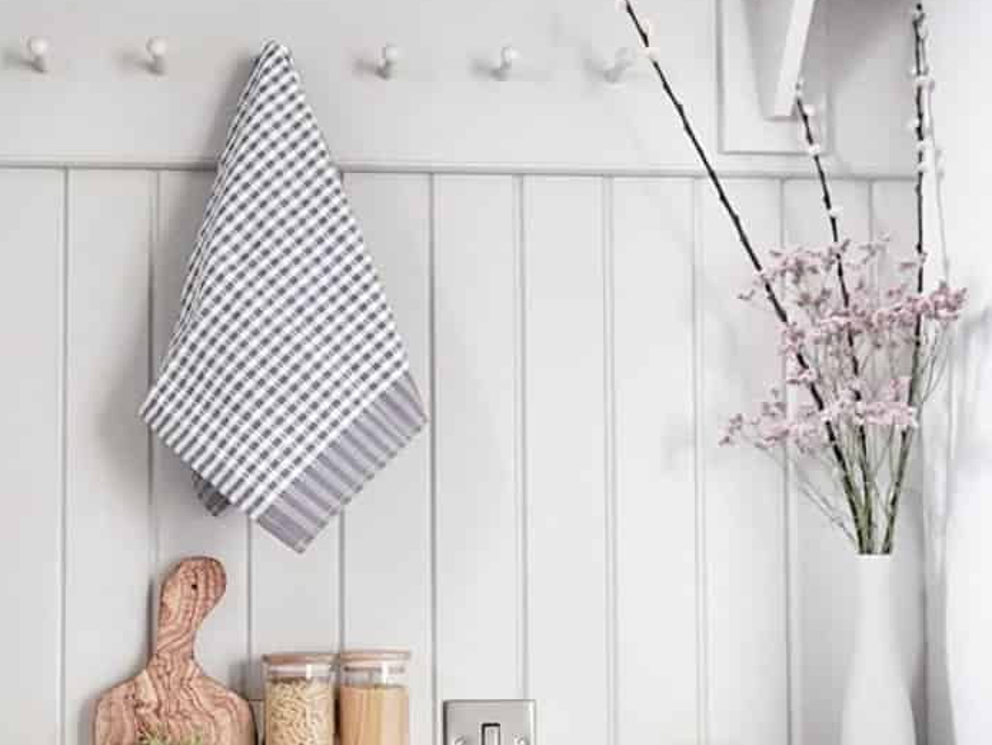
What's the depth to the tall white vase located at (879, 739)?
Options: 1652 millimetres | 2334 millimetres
2334 millimetres
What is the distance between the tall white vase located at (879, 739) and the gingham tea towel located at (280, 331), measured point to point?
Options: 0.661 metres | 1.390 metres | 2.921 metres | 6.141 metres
0.661 metres
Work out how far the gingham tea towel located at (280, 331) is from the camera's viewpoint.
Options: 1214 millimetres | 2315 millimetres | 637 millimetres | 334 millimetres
2315 millimetres
